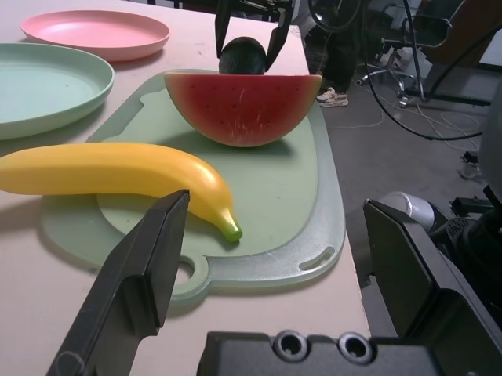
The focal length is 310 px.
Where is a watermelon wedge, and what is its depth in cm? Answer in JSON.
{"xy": [238, 110], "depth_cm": 24.5}
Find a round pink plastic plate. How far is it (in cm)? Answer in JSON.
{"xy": [114, 35], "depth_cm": 47.0}
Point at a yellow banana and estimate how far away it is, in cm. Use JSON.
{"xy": [100, 168], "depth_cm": 18.6}
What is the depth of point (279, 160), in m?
0.261
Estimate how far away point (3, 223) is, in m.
0.183
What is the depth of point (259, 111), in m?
0.248
